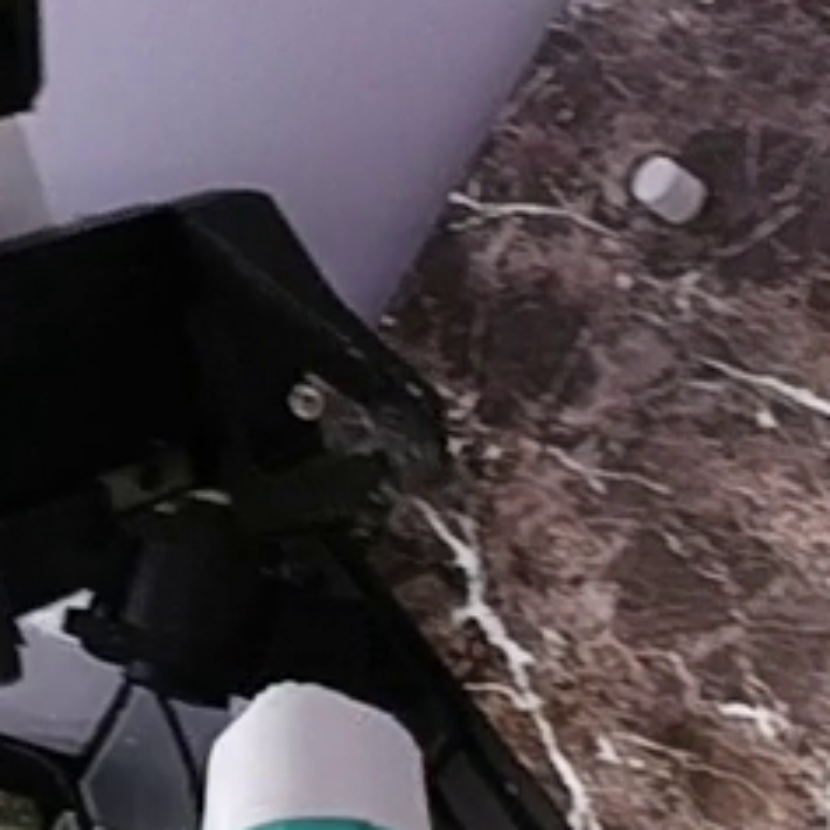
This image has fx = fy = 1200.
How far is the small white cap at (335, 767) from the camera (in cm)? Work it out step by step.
True size ≈ 1.9 cm
Opposite edges: (209, 771), (423, 765)
Size in the image = √((423 - 209)² + (771 - 765)²) = 214 px
Depth = focal length · true size / size in the image = 1200 · 1.9 / 214 = 10.7 cm
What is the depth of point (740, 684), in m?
0.403
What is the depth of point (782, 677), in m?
0.390
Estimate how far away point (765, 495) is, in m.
0.429
